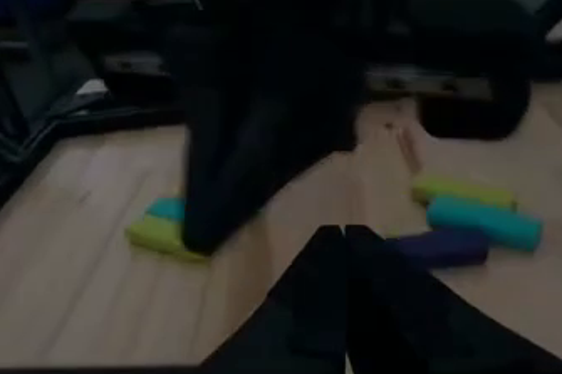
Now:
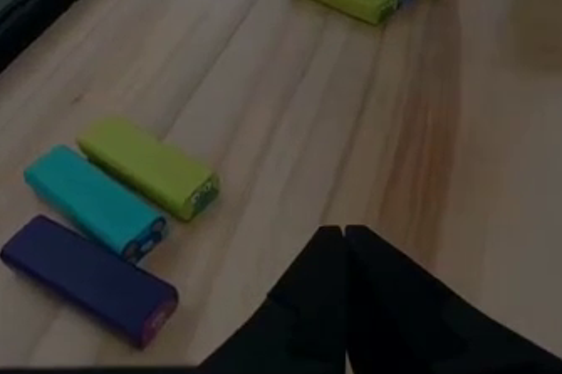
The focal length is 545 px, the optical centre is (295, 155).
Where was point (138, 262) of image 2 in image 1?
out of view
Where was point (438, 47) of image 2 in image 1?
[255, 270]
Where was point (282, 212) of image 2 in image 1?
out of view
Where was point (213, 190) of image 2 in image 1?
out of view
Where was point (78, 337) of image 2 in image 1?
out of view
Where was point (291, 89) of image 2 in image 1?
[131, 340]
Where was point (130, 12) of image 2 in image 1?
out of view
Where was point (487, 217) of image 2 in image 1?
out of view
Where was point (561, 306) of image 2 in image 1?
out of view
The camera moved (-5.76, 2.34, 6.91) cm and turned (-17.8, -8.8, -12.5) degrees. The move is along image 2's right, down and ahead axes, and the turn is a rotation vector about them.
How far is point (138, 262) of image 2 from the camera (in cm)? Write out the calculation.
Match in image 1: out of view, so can't triangulate
Depth ≈ 23.3 cm
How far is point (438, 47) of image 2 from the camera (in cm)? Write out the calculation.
Match in image 1: (255, 270)
Lens distortion: small
Corrected for the turn = (255, 270) rotated by (17.8, 8.8, 12.5) degrees = (334, 98)
Parallax in x = 334 - 438 = -104 px
Pixels from centre = 334 - 295 = 39 px
Depth = (focal length × move right - pixels from centre × move ahead) / parallax = (545 × (-5.76) - 39 × 6.91) / (-104) = (-3139.2 - 269.49) / (-104) = -3408.69 / (-104) = 32.8 cm
